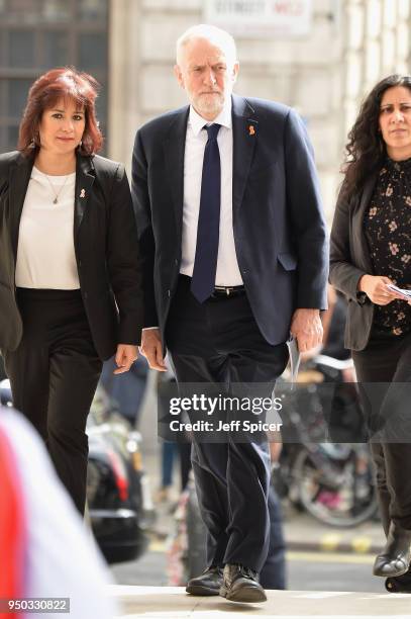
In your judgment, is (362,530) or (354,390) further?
(362,530)

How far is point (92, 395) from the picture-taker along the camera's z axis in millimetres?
9258

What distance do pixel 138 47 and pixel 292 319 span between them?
2098 centimetres

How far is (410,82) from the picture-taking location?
9.55 m

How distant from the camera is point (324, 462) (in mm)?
22156

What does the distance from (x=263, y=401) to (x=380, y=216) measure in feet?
3.12

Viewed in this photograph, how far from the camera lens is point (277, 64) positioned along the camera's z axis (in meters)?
29.4

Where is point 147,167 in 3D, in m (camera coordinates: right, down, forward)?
(-0.21, -0.52, 9.52)

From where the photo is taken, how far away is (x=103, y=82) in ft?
99.9

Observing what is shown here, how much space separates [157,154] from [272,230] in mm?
585

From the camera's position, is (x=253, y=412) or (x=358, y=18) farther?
(x=358, y=18)

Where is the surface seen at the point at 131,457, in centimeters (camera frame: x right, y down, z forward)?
(-47, 95, 1667)

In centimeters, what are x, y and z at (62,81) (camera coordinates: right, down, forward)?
(-50, -80, 913)

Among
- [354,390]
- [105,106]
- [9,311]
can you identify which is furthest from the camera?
[105,106]

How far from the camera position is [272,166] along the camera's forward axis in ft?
29.9

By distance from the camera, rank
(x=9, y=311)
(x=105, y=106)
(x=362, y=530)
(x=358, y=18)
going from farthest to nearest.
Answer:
(x=358, y=18), (x=105, y=106), (x=362, y=530), (x=9, y=311)

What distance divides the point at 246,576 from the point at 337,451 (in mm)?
13587

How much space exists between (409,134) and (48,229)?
1417 mm

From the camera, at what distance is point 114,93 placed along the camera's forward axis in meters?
30.1

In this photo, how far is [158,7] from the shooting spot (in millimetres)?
29828

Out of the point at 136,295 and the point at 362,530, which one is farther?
the point at 362,530

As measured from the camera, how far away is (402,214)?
31.0ft

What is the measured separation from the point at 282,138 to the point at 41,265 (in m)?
0.97
